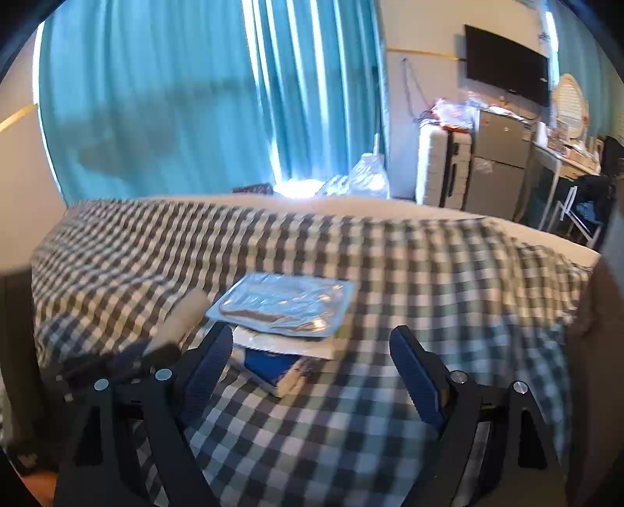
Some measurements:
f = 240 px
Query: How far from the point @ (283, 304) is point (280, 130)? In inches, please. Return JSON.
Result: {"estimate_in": 75.4}
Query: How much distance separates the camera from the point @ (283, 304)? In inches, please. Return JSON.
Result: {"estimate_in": 6.2}
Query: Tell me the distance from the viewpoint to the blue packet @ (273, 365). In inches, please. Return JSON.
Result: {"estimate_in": 5.0}
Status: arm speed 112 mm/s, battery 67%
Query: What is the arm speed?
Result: 112 mm/s
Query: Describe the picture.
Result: A robot gripper reaches over a checkered cloth with a small pile of packets on it, in a room with blue curtains, a suitcase and a wall-mounted screen.
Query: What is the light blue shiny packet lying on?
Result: It is lying on top of other packets on the checkered cloth.
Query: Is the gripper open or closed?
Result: The gripper is open.
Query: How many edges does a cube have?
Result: A cube has 12 edges.
